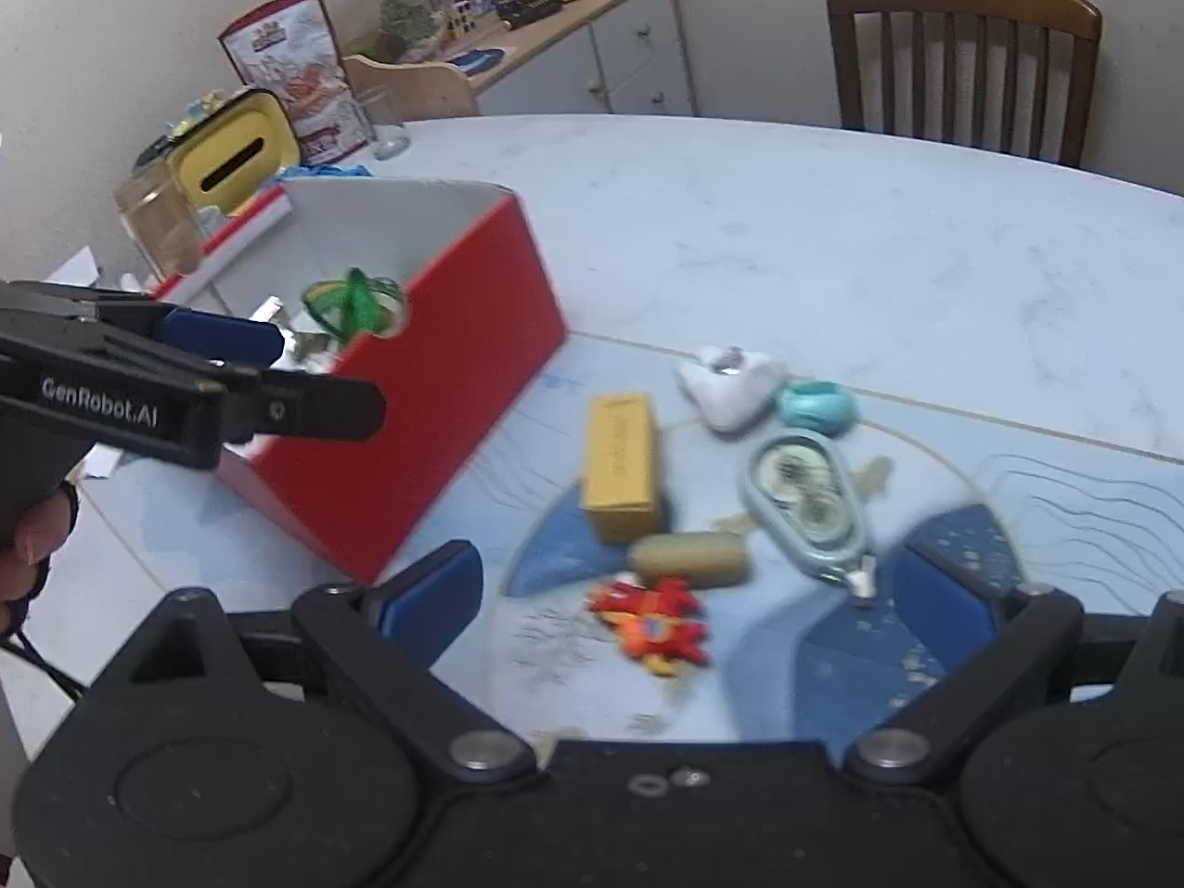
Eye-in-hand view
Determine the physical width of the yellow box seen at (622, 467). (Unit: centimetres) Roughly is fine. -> 4
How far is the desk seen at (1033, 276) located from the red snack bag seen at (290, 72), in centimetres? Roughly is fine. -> 83
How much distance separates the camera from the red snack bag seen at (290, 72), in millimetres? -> 681
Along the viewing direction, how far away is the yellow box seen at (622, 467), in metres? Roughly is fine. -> 0.32
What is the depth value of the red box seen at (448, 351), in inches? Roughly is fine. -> 14
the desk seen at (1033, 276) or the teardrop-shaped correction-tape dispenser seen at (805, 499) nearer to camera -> teardrop-shaped correction-tape dispenser
